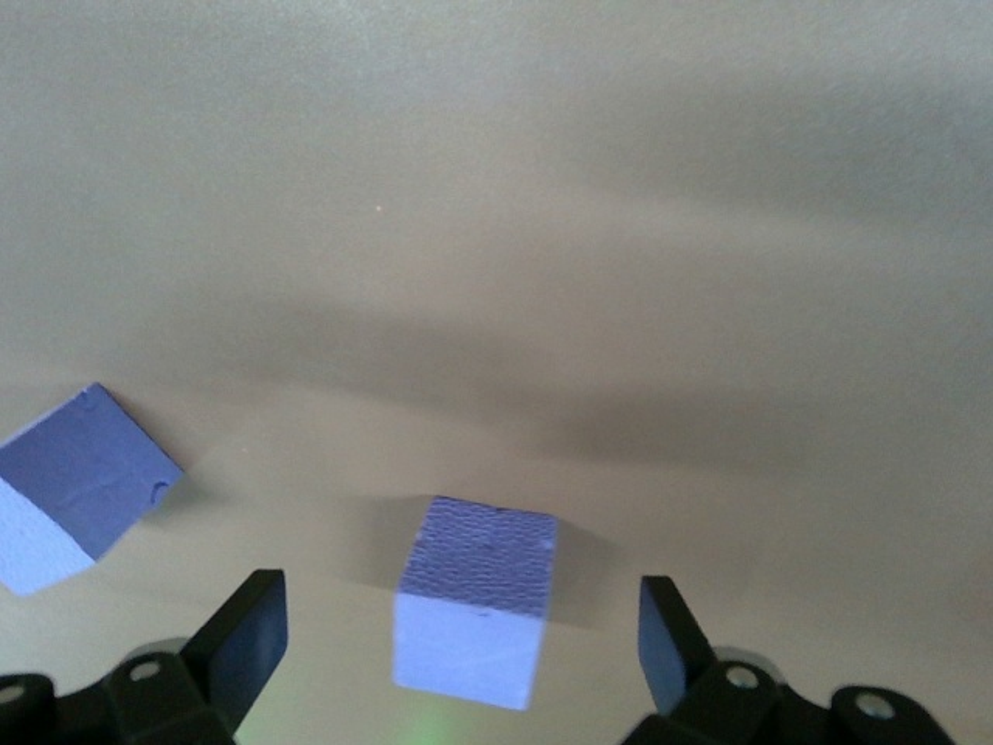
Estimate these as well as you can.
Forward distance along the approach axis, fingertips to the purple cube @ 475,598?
6.6 centimeters

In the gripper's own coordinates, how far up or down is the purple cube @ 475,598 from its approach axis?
down: 2.9 centimeters

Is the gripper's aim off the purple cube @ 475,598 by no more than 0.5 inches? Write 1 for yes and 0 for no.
0

